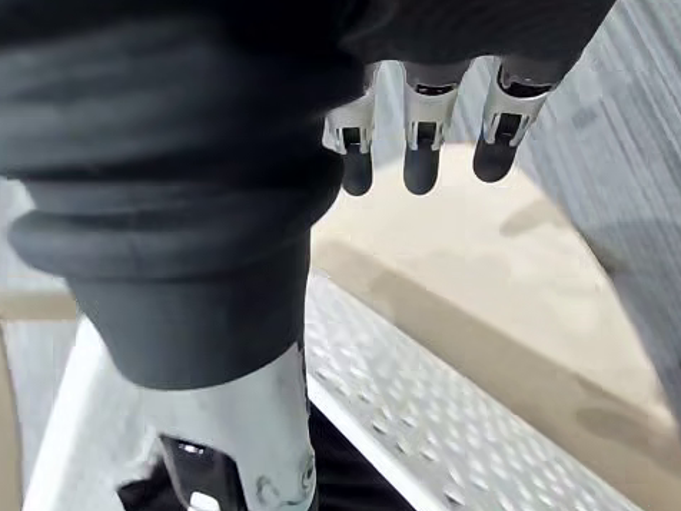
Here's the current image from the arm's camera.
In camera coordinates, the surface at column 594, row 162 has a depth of 23.7 inches.
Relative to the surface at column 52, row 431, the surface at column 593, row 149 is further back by 14.2 inches.
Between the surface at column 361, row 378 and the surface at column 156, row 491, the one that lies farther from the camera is the surface at column 156, row 491.
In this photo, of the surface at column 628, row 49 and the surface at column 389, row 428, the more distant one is the surface at column 628, row 49.
